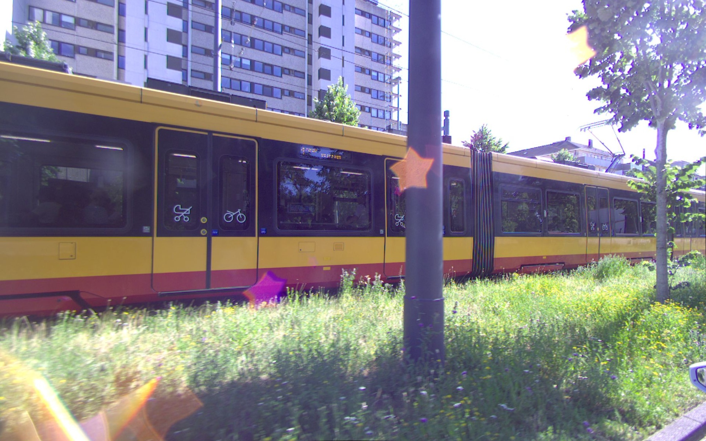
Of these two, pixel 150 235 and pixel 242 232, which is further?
pixel 242 232

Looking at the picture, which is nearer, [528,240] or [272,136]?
[272,136]

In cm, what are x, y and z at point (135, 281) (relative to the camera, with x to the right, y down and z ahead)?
(-310, 80, 511)

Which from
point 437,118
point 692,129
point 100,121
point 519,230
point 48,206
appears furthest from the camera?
point 519,230

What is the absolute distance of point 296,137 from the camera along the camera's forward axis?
645 cm

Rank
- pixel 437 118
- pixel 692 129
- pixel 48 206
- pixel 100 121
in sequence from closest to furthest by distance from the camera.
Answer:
pixel 437 118
pixel 48 206
pixel 100 121
pixel 692 129

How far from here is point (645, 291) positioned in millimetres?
6788

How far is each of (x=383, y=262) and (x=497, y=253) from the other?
11.8 feet

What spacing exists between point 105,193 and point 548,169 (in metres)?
10.7

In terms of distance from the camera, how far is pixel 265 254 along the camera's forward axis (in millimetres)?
6096

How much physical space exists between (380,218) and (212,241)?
3.21 m

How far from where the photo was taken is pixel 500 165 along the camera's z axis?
941cm

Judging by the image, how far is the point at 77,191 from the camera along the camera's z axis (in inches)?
189

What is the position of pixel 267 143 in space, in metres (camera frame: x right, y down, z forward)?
(-1.51, -1.31, 6.18)

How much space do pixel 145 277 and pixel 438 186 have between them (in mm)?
4374

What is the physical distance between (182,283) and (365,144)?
13.4ft

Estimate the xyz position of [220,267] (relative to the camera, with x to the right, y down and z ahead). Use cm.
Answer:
(-214, 68, 572)

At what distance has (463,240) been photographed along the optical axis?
28.6 ft

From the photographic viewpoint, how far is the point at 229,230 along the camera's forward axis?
19.2ft

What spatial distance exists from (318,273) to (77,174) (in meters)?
3.83

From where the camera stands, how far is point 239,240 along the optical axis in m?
5.86

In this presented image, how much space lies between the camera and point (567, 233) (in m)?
11.0

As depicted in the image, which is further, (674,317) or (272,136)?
(272,136)
